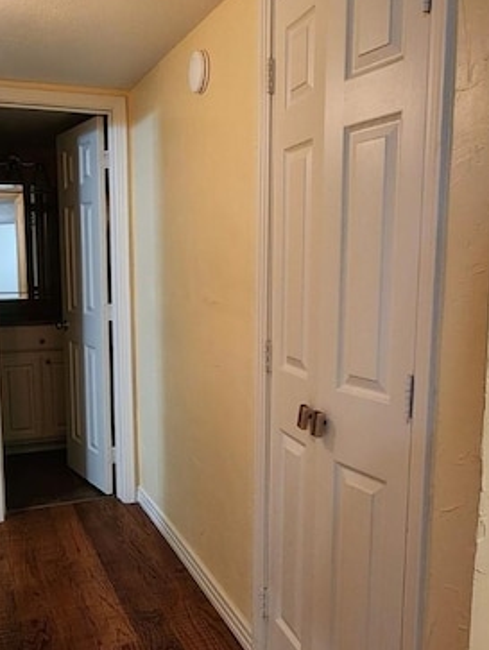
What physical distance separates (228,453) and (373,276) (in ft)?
3.44

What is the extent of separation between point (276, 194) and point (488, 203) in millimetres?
779

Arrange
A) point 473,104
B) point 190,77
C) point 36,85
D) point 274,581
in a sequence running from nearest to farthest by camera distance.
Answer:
point 473,104, point 274,581, point 190,77, point 36,85

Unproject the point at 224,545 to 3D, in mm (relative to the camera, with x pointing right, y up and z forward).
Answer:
(-84, -837, 2292)

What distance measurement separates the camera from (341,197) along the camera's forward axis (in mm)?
1531

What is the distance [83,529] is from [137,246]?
1469mm

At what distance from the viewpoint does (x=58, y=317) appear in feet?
13.8

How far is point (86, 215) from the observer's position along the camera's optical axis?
3.42 metres

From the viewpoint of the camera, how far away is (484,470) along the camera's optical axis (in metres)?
1.20

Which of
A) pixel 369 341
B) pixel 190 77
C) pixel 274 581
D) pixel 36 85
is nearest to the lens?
pixel 369 341

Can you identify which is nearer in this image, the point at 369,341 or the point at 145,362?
the point at 369,341

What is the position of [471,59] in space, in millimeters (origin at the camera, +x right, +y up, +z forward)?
(399, 469, 1201)

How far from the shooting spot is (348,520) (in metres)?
1.55

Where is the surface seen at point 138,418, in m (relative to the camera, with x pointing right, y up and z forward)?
(-0.59, -0.52, 3.33)

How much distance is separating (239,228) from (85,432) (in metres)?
2.11

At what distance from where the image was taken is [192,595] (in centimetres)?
243

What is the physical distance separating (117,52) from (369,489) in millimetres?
2062

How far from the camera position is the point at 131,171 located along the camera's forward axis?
3.20m

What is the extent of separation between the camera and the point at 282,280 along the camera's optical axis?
1.84 meters

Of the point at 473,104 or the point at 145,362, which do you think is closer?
the point at 473,104

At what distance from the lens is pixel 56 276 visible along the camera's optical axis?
421cm

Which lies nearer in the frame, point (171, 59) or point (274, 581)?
point (274, 581)

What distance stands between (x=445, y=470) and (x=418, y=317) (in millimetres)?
312
